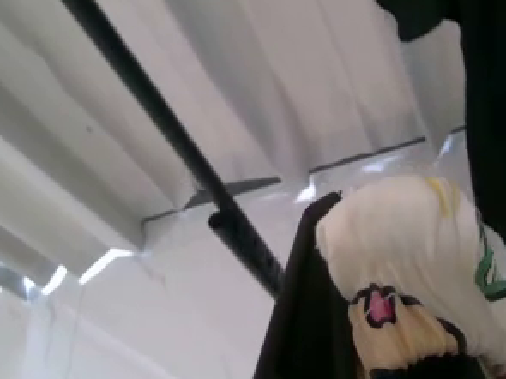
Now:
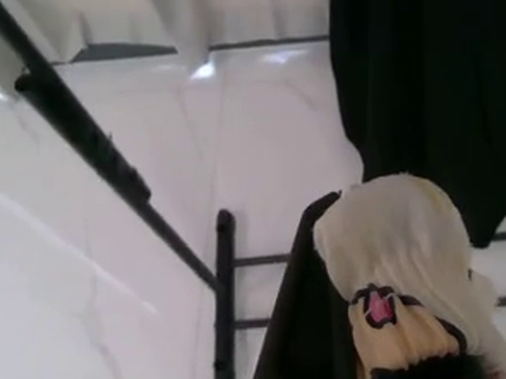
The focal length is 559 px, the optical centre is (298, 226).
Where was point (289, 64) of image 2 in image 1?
[386, 170]
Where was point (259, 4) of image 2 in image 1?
[352, 124]
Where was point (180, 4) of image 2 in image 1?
[281, 137]
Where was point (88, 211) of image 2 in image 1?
[223, 345]
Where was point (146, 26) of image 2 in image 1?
[250, 163]
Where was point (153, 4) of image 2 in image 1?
[258, 142]
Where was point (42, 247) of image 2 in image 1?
out of view
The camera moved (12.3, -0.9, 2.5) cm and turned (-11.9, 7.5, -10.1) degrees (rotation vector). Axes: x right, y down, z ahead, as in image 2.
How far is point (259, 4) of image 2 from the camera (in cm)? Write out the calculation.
Same point in image 1: (352, 124)
Lens distortion: small
Without the rotation = (352, 124) rotated by (11.9, -7.5, 10.1) degrees = (308, 4)
Parallax in x = 308 - 259 = 49 px
Pixels from centre = 308 - 298 = 10 px
Depth = (focal length · move right - pixels from centre · move ahead) / parallax = (559 · 12.3 - 10 · 2.5) / 49 = (6875.7 - 25) / 49 = 6850.7 / 49 = 139.8 cm
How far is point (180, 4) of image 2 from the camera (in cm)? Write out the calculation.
Same point in image 1: (281, 137)
Lens distortion: small
Without the rotation = (281, 137) rotated by (11.9, -7.5, 10.1) degrees = (232, 2)
Parallax in x = 232 - 180 = 52 px
Pixels from centre = 232 - 298 = -66 px
Depth = (focal length · move right - pixels from centre · move ahead) / parallax = (559 · 12.3 - (-66) · 2.5) / 52 = (6875.7 - (-165)) / 52 = 7040.7 / 52 = 135.4 cm
